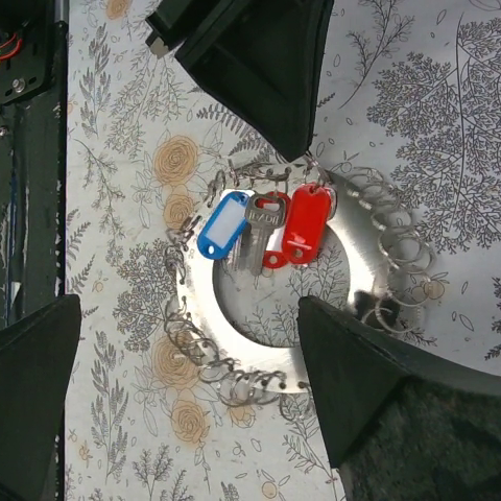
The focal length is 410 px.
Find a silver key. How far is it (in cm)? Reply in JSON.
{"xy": [266, 218], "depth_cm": 25.3}
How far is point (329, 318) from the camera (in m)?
0.116
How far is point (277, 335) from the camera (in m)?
0.254
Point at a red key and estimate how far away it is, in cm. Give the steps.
Position in the image: (310, 200)
Edges: (295, 263), (316, 184)
Size in the image = √((316 − 295)² + (263 − 184)²) = 82 px
Actual size ≈ 4.8 cm
Depth = focal length × actual size ÷ size in the image = 410 × 4.8 ÷ 82 = 24.0 cm
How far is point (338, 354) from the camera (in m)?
0.108
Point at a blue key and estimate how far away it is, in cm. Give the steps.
Position in the image: (227, 221)
Edges: (205, 257), (245, 193)
Size in the image = √((245 − 205)² + (257 − 193)²) = 75 px
Actual size ≈ 4.9 cm
Depth = focal length × actual size ÷ size in the image = 410 × 4.9 ÷ 75 = 26.8 cm
